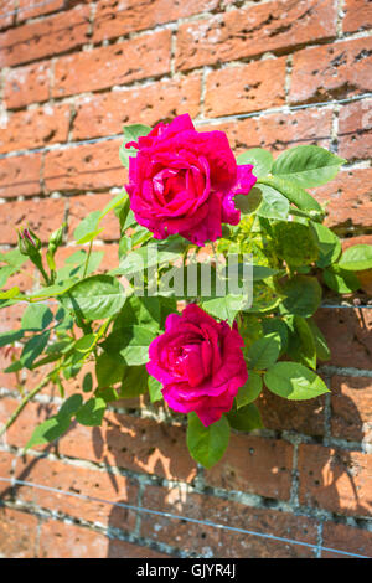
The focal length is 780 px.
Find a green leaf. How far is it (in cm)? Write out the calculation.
Pixel: (308, 165)
Edges: (273, 165), (344, 163)
Span in pixels = √((344 - 273)² + (165 - 163)²) = 71 px
Physical span ≈ 6.6 cm
Depth = focal length · physical span / span in pixels = 780 · 6.6 / 71 = 72.5 cm
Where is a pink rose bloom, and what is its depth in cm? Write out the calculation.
Pixel: (185, 181)
Edges: (139, 138), (237, 223)
Span in pixels = √((237 - 139)² + (223 - 138)²) = 130 px
Physical span ≈ 10.8 cm
Depth = focal length · physical span / span in pixels = 780 · 10.8 / 130 = 64.8 cm
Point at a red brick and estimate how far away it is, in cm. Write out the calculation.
Pixel: (225, 517)
Edges: (144, 514), (315, 542)
Span in pixels = √((315 - 144)² + (542 - 514)²) = 173 px
Physical span ≈ 19.8 cm
Depth = focal length · physical span / span in pixels = 780 · 19.8 / 173 = 89.3 cm
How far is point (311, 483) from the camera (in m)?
0.84
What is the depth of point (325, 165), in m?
0.72
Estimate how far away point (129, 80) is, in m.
1.02
